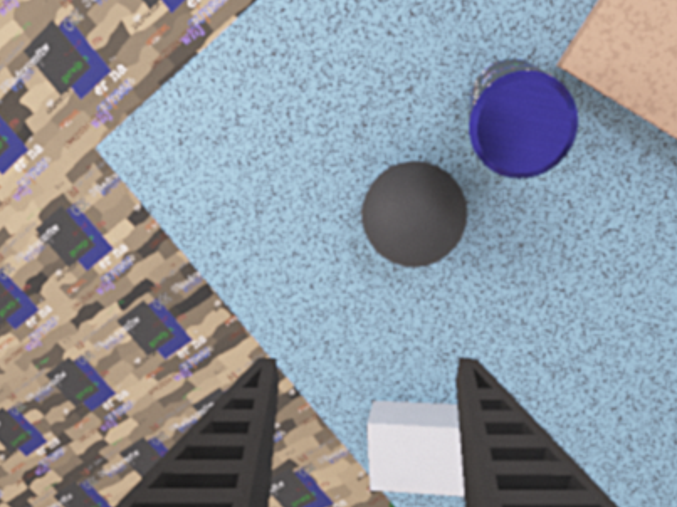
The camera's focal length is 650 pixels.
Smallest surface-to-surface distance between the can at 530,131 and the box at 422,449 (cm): 21.4 cm
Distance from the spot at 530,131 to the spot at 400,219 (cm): 11.3 cm
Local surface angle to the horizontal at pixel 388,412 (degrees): 90°
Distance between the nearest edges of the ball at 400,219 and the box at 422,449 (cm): 13.4 cm
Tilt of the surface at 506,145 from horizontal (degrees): 0°
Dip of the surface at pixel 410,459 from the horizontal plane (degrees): 0°
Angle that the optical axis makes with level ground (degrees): 68°
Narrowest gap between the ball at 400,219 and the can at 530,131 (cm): 3.2 cm
